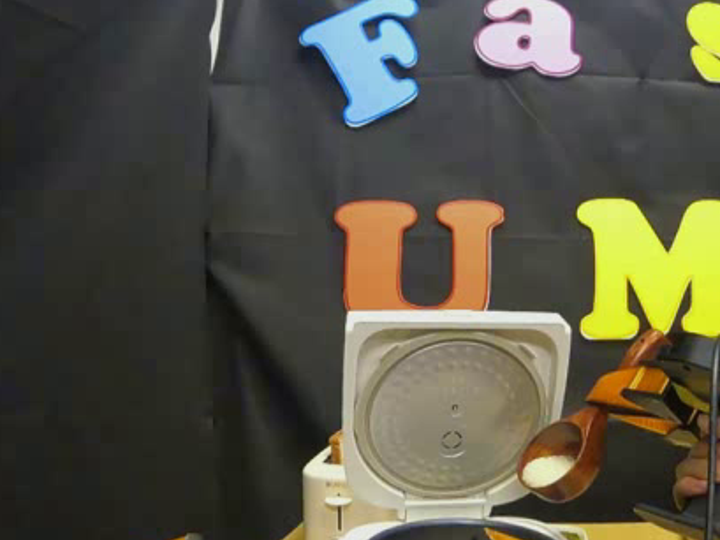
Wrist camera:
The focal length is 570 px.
1. How do pixel (x=69, y=104) and pixel (x=543, y=192) compare, which is closer to the camera?
Pixel (x=69, y=104).
2. What is the distance between the camera and pixel (x=208, y=526)? No need to be exact.
Roughly 99 cm.
3. How long would a straight line from pixel (x=69, y=104) to pixel (x=396, y=421) be? No need to be exact.
Roughly 74 cm.
4. Report the depth difference of pixel (x=412, y=245) with respect to pixel (x=396, y=421). No need to be exact.
Roughly 51 cm.
